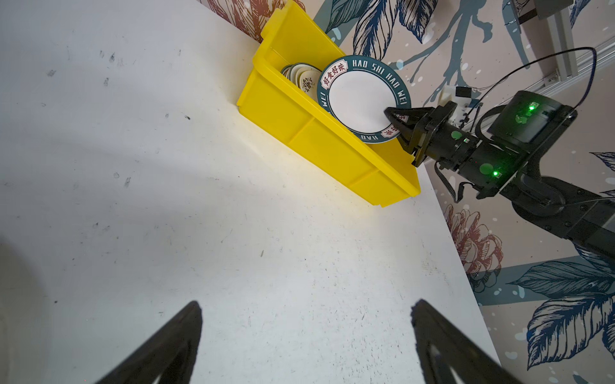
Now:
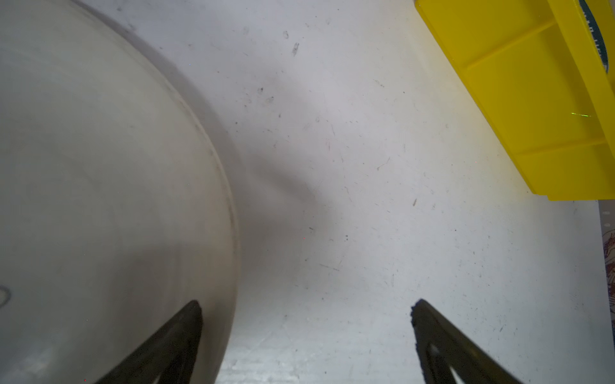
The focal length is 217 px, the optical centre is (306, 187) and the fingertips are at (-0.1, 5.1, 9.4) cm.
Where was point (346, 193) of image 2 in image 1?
[192, 272]
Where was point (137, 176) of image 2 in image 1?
out of view
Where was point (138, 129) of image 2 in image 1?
out of view
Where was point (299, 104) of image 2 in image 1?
[136, 222]
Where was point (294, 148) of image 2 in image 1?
[136, 257]
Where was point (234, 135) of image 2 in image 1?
[72, 269]
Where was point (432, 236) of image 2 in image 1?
[283, 273]
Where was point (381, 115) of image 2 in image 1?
[219, 201]
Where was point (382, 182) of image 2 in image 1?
[227, 250]
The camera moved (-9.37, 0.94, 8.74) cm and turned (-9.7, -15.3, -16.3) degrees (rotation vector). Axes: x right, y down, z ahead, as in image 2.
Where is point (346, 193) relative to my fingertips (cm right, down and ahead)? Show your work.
Match in image 1: (192, 272)
Lens distortion: small
With the camera's turn undone = (192, 272) rotated by (9.7, 15.3, 16.3) degrees = (249, 203)
Parallax in x = 249 − 346 = -97 px
Pixels from centre = 249 − 306 = -57 px
Depth = (focal length × move right − pixels from centre × move ahead) ÷ parallax = (217 × (-9.37) − (-57) × 8.74) ÷ (-97) = (-2033.29 − (-498.18)) ÷ (-97) = -1535.11 ÷ (-97) = 15.8 cm
Right of the camera = (x − centre x) × depth ÷ focal length = (346 − 306) × 15.8 ÷ 217 = 2.9 cm
Down from the camera = (y − centre y) × depth ÷ focal length = (193 − 187) × 15.8 ÷ 217 = 0.4 cm
From the fingertips = (right, down, depth) − fingertips = (2.9, 0.4, 15.8) − (-0.1, 5.1, 9.4) = (3.0, -4.7, 6.4) cm
Between the fingers? no
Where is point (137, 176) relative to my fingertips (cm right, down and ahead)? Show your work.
Match in image 1: out of view, so can't triangulate
Depth ≈ 10.1 cm
Right of the camera = (x − centre x) × depth ÷ focal length = (137 − 306) × 10.1 ÷ 217 = -7.9 cm
Down from the camera = (y − centre y) × depth ÷ focal length = (176 − 187) × 10.1 ÷ 217 = -0.5 cm
From the fingertips = (right, down, depth) − fingertips = (-7.9, -0.5, 10.1) − (-0.1, 5.1, 9.4) = (-7.8, -5.6, 0.7) cm
Between the fingers? no
